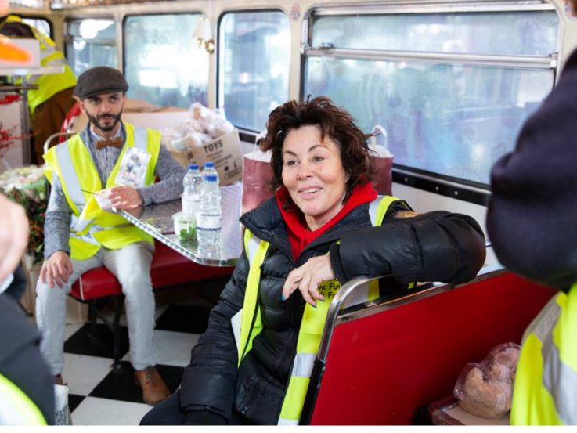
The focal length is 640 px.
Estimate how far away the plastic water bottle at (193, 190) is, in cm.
335.5
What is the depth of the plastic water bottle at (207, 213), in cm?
297.9
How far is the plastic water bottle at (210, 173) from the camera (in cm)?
341.5
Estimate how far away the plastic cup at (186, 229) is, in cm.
296.1
